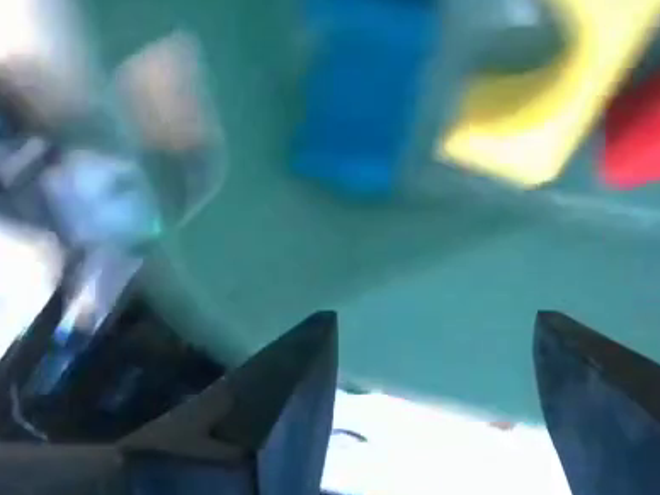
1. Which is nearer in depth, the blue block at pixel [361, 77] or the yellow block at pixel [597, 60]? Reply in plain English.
Should be the yellow block.
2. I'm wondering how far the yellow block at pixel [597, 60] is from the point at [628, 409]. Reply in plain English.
About 8.2 centimetres apart.
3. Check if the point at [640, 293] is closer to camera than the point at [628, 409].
Nope
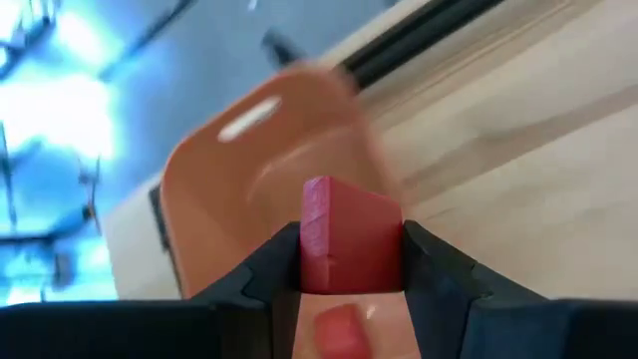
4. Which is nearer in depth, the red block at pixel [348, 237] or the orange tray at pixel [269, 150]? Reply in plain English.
Should be the red block.
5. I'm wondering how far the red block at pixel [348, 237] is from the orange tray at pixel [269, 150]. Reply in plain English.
About 17.6 centimetres apart.
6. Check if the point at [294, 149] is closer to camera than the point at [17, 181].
Yep
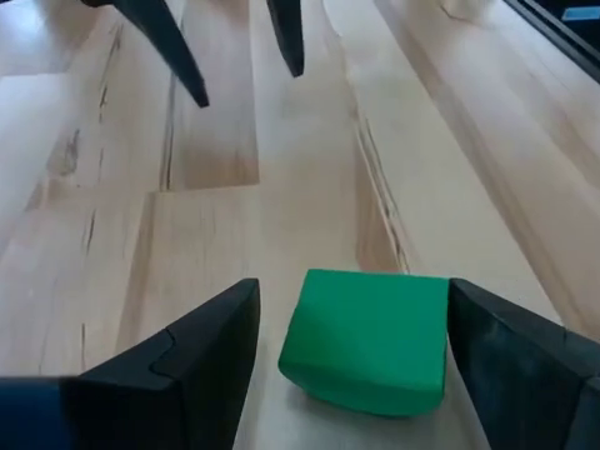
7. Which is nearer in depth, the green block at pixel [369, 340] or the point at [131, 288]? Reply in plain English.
Should be the green block at pixel [369, 340].
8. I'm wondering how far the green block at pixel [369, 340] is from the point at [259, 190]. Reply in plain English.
About 8.2 centimetres apart.
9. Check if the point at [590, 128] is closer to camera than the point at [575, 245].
Nope
